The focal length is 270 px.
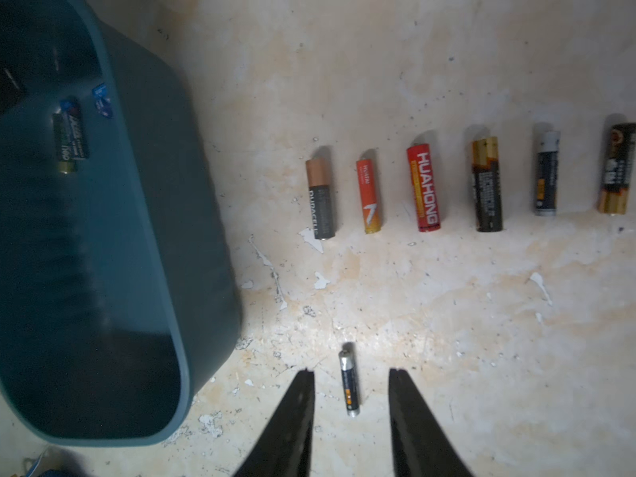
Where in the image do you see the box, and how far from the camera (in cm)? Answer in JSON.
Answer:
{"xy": [206, 207], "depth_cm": 19.0}

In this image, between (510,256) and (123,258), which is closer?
(510,256)

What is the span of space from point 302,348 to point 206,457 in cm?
14.3

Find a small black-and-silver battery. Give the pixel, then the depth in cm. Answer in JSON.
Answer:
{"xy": [349, 384], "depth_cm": 18.5}

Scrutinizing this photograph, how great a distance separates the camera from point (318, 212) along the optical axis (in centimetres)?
17.0

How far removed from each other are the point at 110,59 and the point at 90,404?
0.210 m

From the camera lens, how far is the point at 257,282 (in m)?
0.205

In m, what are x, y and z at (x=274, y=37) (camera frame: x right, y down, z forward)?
(-0.028, -0.123, 0.176)

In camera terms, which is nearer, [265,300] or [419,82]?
[419,82]

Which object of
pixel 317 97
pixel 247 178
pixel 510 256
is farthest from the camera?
pixel 247 178

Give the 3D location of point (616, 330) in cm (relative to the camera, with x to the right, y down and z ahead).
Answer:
(17.0, 4.9, 13.9)

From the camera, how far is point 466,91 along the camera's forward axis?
0.146 metres

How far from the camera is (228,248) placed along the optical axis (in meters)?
0.209

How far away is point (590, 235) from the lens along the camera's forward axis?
0.137m

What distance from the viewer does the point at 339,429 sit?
0.662ft

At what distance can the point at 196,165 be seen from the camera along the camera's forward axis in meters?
0.187

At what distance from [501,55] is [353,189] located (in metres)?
0.106

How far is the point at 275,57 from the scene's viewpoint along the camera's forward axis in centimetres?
17.8

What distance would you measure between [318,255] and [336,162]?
6.1 centimetres
